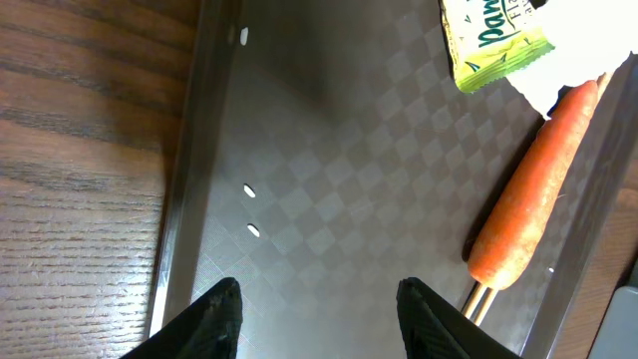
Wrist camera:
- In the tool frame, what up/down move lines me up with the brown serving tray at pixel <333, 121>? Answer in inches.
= up by 1.3
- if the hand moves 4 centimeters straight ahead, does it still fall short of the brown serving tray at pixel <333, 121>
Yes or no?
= yes
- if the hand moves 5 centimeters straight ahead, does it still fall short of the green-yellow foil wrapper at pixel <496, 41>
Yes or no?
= yes
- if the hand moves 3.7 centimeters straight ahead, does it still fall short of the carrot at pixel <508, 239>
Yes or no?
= yes
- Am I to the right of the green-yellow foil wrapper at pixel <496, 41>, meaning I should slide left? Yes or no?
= no
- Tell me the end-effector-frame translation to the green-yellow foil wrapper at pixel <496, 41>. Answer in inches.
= right by 3.5 / up by 2.5 / forward by 4.1
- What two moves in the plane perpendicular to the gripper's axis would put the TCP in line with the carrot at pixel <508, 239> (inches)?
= right by 4.3 / down by 1.6
